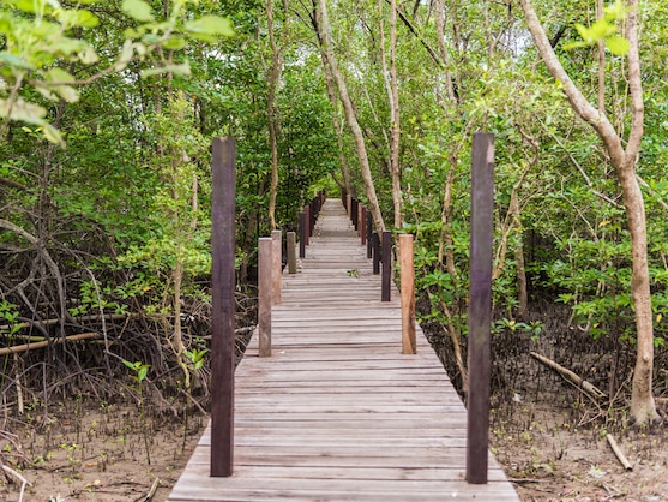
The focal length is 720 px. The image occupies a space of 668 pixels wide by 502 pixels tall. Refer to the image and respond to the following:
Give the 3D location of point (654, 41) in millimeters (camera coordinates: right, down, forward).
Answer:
(3224, -2107, 7232)

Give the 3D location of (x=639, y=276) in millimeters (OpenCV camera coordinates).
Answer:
(2778, 234, 6525)

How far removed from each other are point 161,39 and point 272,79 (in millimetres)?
9846

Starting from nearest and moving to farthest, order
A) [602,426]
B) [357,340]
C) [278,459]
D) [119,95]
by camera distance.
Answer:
1. [278,459]
2. [357,340]
3. [602,426]
4. [119,95]

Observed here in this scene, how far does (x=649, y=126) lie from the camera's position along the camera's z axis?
314 inches

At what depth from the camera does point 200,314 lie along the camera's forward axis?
31.9 ft

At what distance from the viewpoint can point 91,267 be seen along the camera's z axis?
28.1 feet

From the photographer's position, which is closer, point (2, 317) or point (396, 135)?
point (2, 317)

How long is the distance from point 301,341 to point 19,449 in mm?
2504

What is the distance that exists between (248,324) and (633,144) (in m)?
7.60

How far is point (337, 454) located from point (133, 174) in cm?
542

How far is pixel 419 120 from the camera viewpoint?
13.6 metres

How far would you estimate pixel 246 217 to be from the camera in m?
15.6

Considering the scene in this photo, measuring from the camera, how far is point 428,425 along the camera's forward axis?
13.1 feet

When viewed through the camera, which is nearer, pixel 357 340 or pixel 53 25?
pixel 53 25

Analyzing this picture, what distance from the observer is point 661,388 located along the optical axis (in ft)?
27.7

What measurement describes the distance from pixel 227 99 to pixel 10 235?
10.4ft

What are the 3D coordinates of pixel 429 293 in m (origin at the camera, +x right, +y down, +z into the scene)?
(1.18, 0.52, 8.80)

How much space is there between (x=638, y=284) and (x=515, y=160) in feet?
6.56

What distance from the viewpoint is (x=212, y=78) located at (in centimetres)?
1149

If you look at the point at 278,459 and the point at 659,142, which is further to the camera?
the point at 659,142

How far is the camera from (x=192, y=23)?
2.05 m

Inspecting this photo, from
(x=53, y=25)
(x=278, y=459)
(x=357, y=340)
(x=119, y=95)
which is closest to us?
(x=53, y=25)
